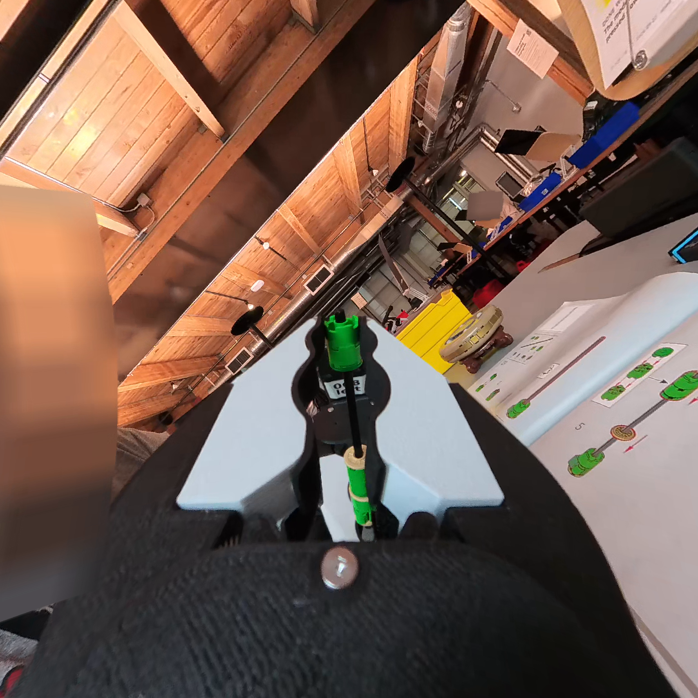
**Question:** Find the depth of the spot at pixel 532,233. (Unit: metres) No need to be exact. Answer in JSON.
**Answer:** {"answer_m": 4.09}

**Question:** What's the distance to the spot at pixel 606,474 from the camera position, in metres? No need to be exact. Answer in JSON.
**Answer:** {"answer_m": 0.16}

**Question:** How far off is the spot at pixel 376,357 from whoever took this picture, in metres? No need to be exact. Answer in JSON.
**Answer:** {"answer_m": 0.11}

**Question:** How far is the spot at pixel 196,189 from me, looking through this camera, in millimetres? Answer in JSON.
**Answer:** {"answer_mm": 3037}

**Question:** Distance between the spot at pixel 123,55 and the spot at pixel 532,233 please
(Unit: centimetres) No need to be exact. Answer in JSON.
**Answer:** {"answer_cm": 440}

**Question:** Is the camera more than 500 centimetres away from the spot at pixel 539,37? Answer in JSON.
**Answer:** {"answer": false}

